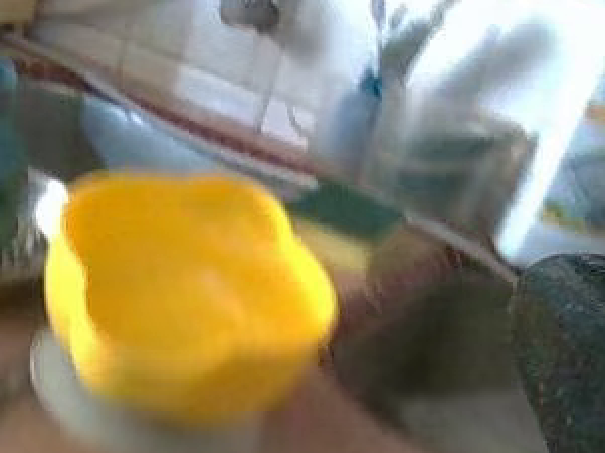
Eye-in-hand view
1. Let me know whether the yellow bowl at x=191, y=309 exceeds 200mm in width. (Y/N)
N
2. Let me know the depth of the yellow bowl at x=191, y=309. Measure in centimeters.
31.5cm
